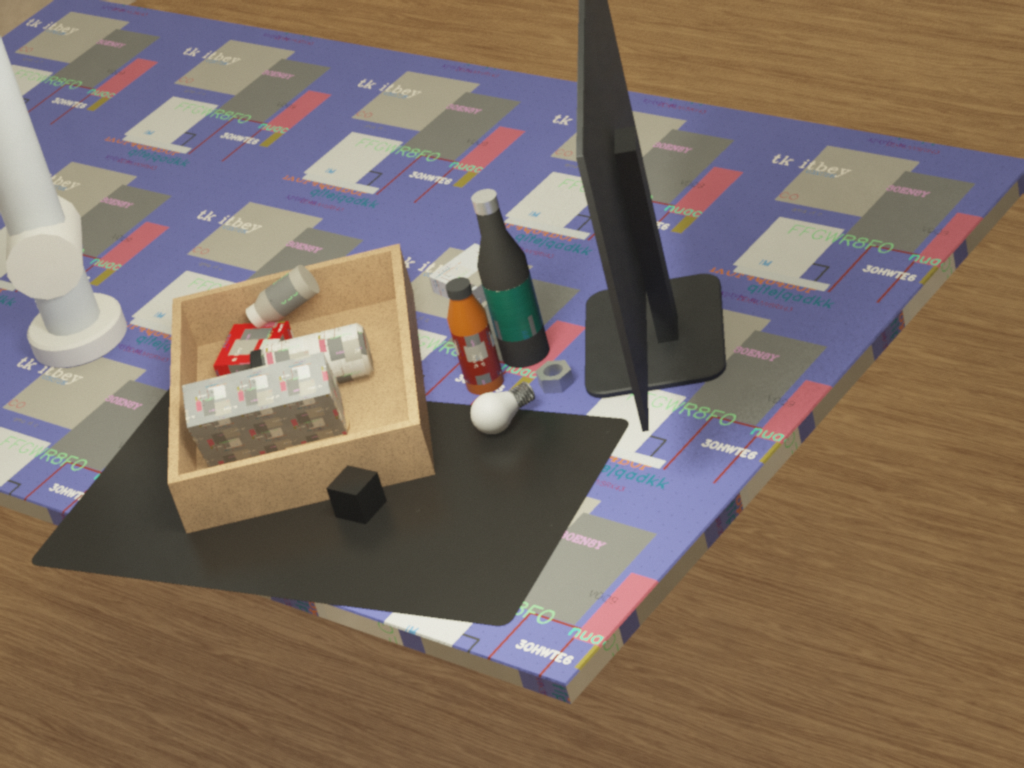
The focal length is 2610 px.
Q1. As seen in the photo, which lies farther from the camera: the point at x=160, y=586 or the box near x=264, y=409?
A1. the point at x=160, y=586

Q2. depth from camera for the bulb near x=500, y=408
A2. around 305 centimeters

Q3. Between the point at x=39, y=717 and the bottle near x=473, y=339, what's the distance?
A3. around 138 centimeters

Q4. The bottle near x=473, y=339 is less than 170 centimeters from camera, true? Yes or no?
A4. no

